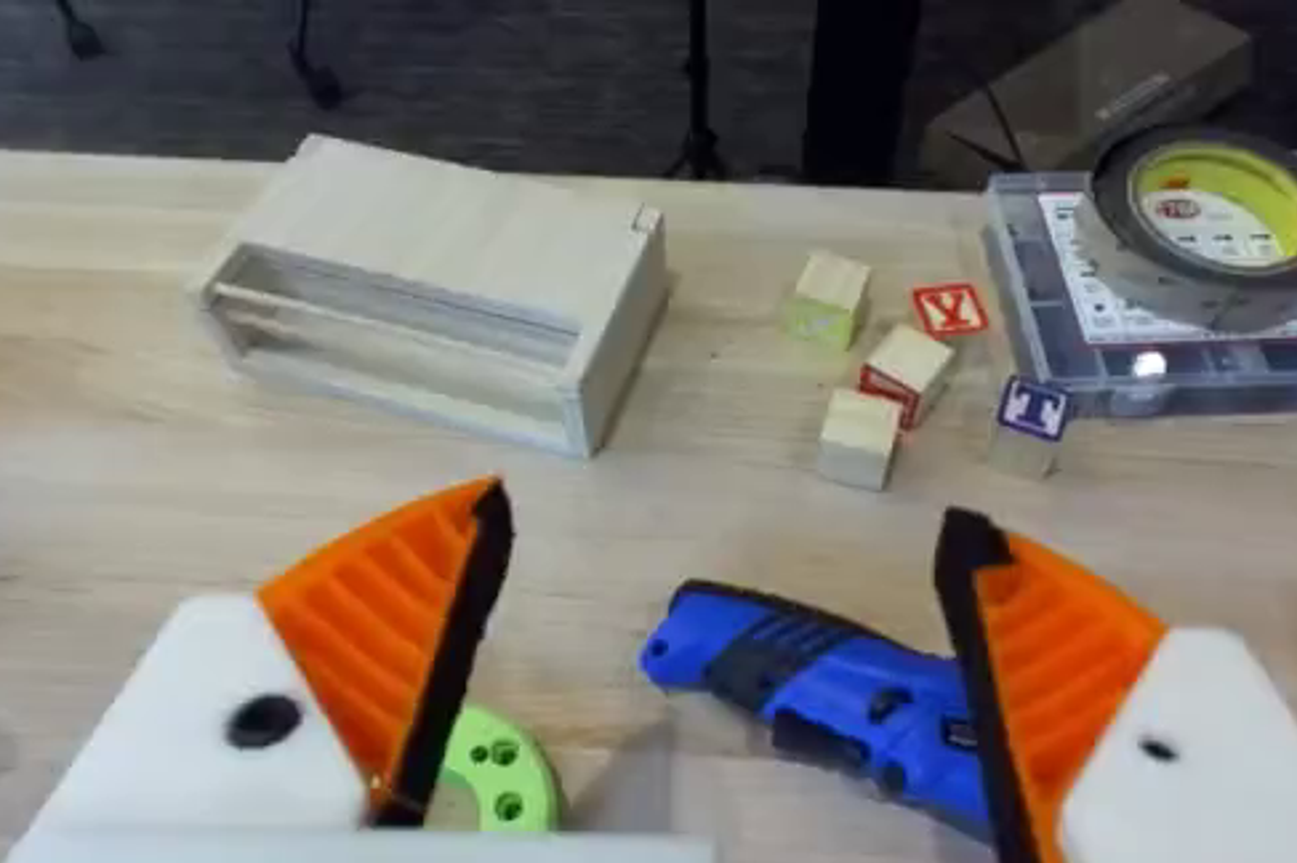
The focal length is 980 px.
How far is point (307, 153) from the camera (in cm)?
47.2
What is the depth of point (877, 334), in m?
0.477
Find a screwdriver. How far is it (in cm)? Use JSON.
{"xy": [824, 699], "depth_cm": 33.9}
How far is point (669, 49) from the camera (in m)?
2.068
